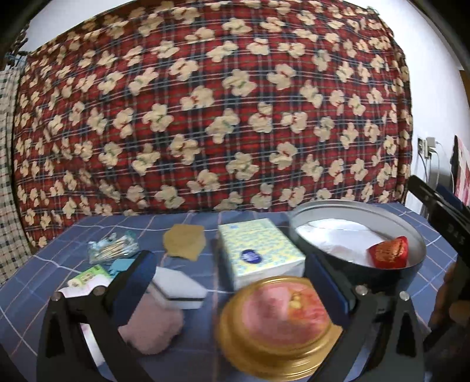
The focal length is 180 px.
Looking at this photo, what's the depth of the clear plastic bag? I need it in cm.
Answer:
25.0 cm
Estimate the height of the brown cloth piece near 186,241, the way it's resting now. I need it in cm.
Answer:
3.8 cm
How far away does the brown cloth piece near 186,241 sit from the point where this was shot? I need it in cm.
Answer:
27.8 cm
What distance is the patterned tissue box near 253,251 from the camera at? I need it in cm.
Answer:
22.0 cm
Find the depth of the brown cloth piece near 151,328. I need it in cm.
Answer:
12.8 cm
